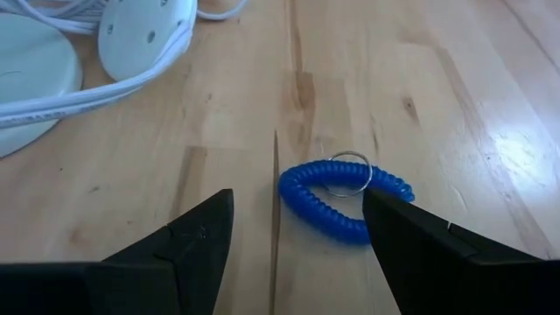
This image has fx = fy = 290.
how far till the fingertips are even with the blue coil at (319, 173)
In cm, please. 2.7 cm
